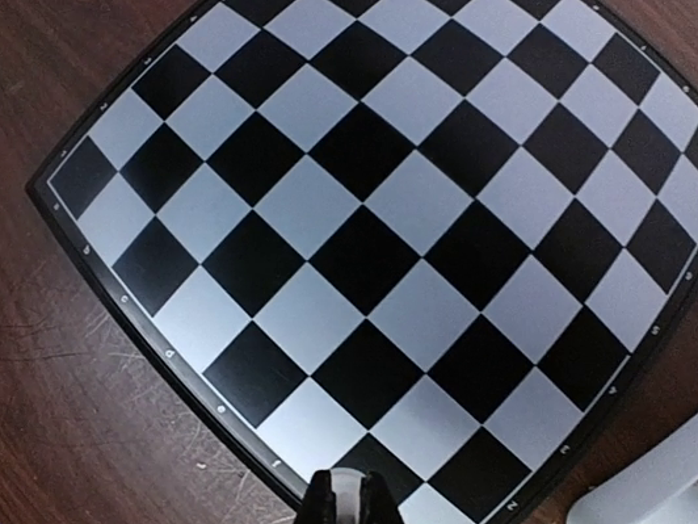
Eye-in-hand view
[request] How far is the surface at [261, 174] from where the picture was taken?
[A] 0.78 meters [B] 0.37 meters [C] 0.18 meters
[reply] C
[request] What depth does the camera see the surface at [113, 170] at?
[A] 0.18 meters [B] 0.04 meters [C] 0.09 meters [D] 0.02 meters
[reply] A
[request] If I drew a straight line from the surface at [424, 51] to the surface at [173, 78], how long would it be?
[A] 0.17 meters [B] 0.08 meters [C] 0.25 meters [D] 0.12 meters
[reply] D
